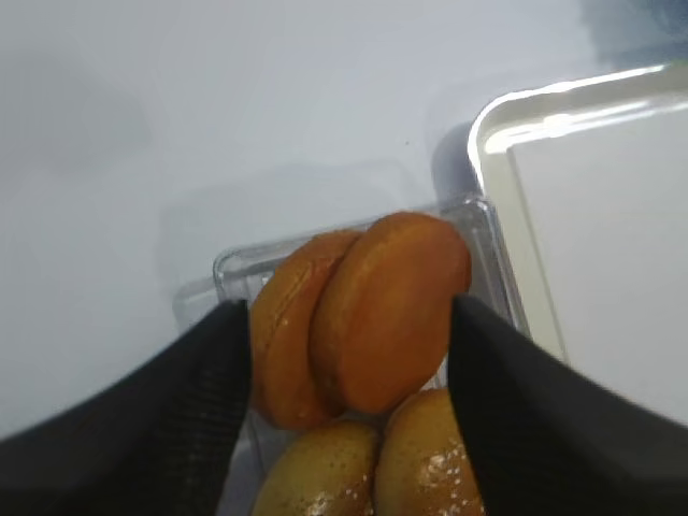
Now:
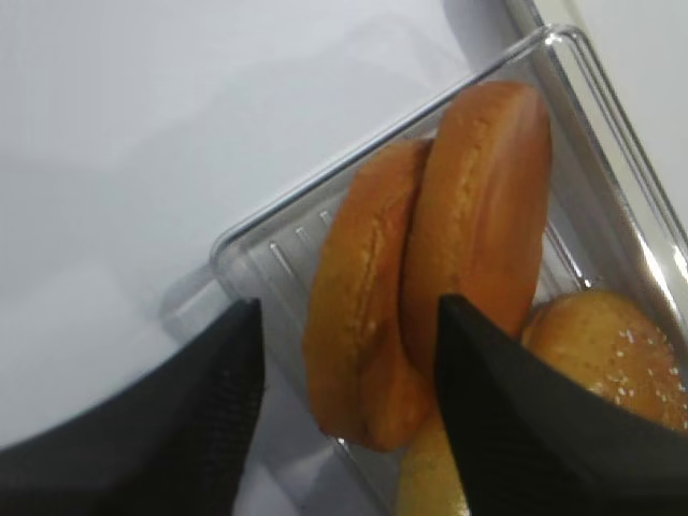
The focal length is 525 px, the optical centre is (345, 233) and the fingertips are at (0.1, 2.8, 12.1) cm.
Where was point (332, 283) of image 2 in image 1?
[271, 288]
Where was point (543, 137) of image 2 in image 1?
[457, 261]
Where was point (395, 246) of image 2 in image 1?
[318, 282]
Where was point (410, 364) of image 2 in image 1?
[309, 372]
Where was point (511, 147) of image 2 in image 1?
[416, 253]
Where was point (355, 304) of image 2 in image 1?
[278, 303]
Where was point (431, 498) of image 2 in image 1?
[294, 470]
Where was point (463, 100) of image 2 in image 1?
[392, 216]
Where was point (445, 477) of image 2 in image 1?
[309, 462]
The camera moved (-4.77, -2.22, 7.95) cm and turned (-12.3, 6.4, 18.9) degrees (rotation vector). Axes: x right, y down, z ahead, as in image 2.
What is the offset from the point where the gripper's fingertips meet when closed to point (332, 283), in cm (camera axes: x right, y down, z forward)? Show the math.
In image 1: (271, 288)
Lens distortion: small
With the camera's turn undone = (271, 288) rotated by (12.3, -6.4, -18.9) degrees = (215, 208)
Parallax in x = 215 − 332 = -117 px
Pixels from centre = 215 − 345 = -130 px
Depth = (focal length × move right − pixels from centre × move ahead) ÷ parallax = (525 × (-4.77) − (-130) × 7.95) ÷ (-117) = (-2504.25 − (-1033.5)) ÷ (-117) = -1470.75 ÷ (-117) = 12.6 cm
Right of the camera = (x − centre x) × depth ÷ focal length = (332 − 345) × 12.6 ÷ 525 = -0.3 cm
Down from the camera = (y − centre y) × depth ÷ focal length = (283 − 233) × 12.6 ÷ 525 = 1.2 cm
Offset = (right, down, depth) − fingertips = (-0.3, 1.2, 12.6) − (0.1, 2.8, 12.1) = (-0.4, -1.6, 0.5) cm
Is that point where the fingertips would close? maybe
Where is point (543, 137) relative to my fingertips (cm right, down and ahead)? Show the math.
In image 1: (457, 261)
Lens distortion: small
With the camera's turn undone = (457, 261) rotated by (12.3, -6.4, -18.9) degrees = (384, 121)
Parallax in x = 384 − 543 = -159 px
Pixels from centre = 384 − 345 = 39 px
Depth = (focal length × move right − pixels from centre × move ahead) ÷ parallax = (525 × (-4.77) − 39 × 7.95) ÷ (-159) = (-2504.25 − 310.05) ÷ (-159) = -2814.3 ÷ (-159) = 17.7 cm
Right of the camera = (x − centre x) × depth ÷ focal length = (543 − 345) × 17.7 ÷ 525 = 6.7 cm
Down from the camera = (y − centre y) × depth ÷ focal length = (137 − 233) × 17.7 ÷ 525 = -3.2 cm
Offset = (right, down, depth) − fingertips = (6.7, -3.2, 17.7) − (0.1, 2.8, 12.1) = (6.6, -6.0, 5.6) cm
Is that point where the fingertips would close? no
